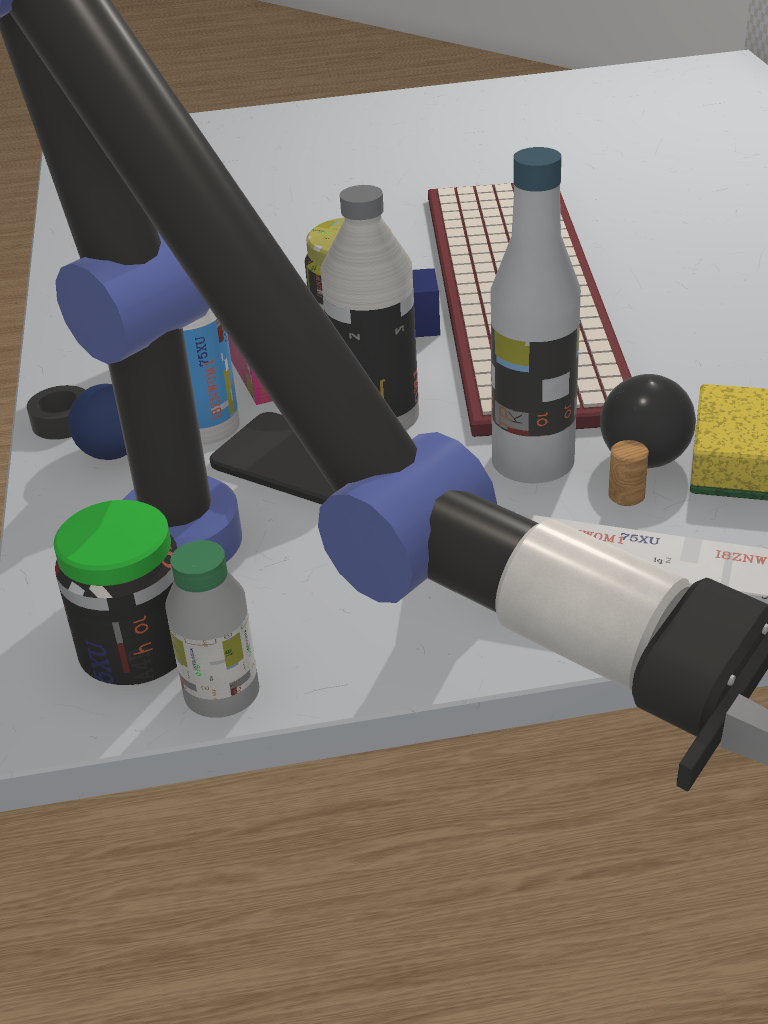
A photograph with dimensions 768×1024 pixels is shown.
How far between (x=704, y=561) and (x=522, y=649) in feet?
0.41

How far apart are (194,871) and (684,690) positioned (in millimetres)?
1093

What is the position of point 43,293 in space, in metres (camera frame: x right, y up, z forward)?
(-0.315, 0.202, 1.226)

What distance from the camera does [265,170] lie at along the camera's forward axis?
143.0 centimetres

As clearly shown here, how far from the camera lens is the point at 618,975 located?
4.626 ft

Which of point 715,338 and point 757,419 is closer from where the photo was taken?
point 757,419

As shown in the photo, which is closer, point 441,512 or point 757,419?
point 441,512

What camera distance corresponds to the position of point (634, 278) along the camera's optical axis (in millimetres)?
1184

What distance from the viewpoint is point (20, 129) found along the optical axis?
11.631 feet

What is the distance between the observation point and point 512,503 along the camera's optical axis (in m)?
0.93

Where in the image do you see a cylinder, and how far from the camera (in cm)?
[628,472], 89.8 cm

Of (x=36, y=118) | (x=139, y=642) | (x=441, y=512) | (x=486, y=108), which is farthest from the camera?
(x=486, y=108)

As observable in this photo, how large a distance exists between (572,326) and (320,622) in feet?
0.85

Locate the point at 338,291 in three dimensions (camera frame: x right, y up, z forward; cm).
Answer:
(-3.2, 15.6, 93.5)

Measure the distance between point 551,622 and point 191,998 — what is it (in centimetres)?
97.4

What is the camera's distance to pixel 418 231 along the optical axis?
128.7 cm

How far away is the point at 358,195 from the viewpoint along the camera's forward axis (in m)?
0.92

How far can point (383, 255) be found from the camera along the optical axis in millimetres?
926

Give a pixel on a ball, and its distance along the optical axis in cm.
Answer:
(97,423), 96.0 cm
